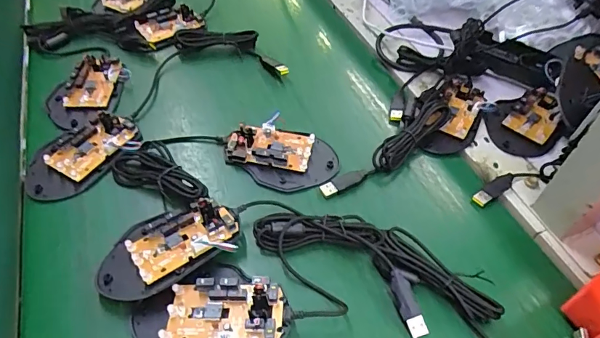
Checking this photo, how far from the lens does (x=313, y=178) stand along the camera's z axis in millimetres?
393

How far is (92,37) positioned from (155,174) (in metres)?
0.282

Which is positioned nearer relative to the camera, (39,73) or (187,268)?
(187,268)

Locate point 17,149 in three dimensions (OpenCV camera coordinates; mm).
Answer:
(-288, -20, 429)

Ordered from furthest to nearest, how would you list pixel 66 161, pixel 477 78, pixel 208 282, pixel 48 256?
pixel 477 78 > pixel 66 161 > pixel 48 256 > pixel 208 282

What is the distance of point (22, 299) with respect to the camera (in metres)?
0.322

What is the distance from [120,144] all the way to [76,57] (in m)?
0.171

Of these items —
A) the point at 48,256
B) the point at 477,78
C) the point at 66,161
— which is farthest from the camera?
the point at 477,78

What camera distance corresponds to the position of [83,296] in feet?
1.043

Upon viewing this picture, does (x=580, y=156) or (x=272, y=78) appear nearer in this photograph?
(x=580, y=156)

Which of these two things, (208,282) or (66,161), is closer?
(208,282)

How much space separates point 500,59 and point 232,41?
315mm

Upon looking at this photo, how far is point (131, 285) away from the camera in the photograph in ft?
1.007

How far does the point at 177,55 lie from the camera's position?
51.4 cm

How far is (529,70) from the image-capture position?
1.577ft

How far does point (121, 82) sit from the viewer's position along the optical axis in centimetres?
48.5

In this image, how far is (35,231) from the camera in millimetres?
357

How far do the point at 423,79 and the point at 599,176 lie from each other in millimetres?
228

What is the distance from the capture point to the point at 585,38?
48.6cm

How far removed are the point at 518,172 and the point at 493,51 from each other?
0.158 metres

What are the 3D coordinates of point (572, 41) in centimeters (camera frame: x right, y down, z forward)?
(31.9, -14.9, 49.2)

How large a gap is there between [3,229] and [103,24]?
29.5 cm

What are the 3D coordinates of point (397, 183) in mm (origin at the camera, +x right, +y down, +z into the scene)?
(93, 14, 401)
